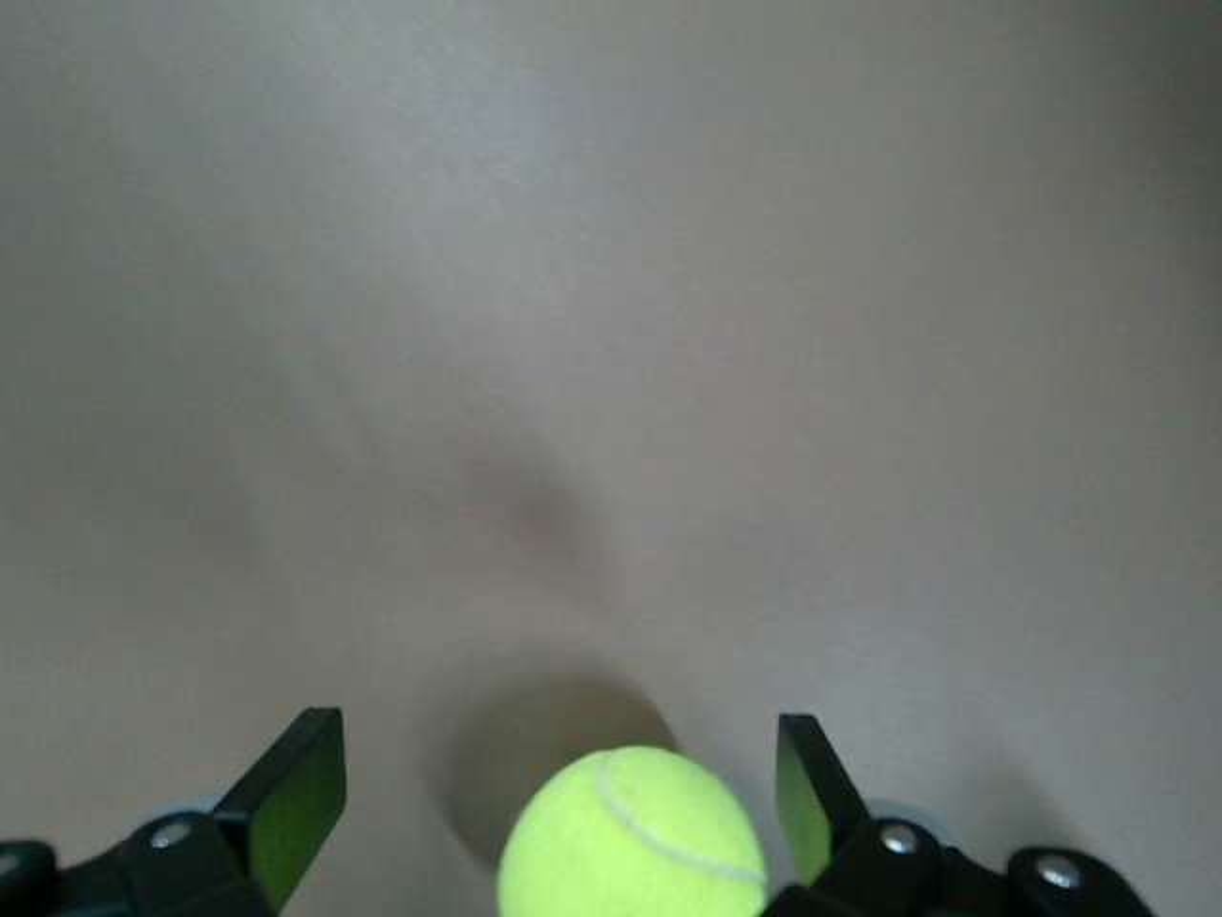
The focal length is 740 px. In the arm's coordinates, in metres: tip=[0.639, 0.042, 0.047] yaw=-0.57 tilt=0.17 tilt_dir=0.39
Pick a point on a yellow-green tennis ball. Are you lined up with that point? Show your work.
Yellow-green tennis ball: at (634, 831)
Spot straight below the gripper: (561, 677)
Offset right in the image ≈ 0.013 m
Offset up in the image ≈ -0.018 m
Image right, in the arm's axes = (cos(yaw), sin(yaw)) = (cos(-0.57), sin(-0.57)) = (0.842, -0.540)
Image up, in the arm's axes = (-sin(yaw), cos(yaw)) = (0.540, 0.842)
Move = offset right · image right + offset up · image up = 0.013 · (0.842, -0.540) + (-0.018) · (0.540, 0.842) = (0.001, -0.022) m
Target = tip + move = (0.639, 0.042) + (0.001, -0.022) = (0.640, 0.020) m
Distance to move = √(0.001² + (-0.022)²) = 0.022 m
Lined up (within 0.02 m)? 0.022 ≥ 0.02, so no
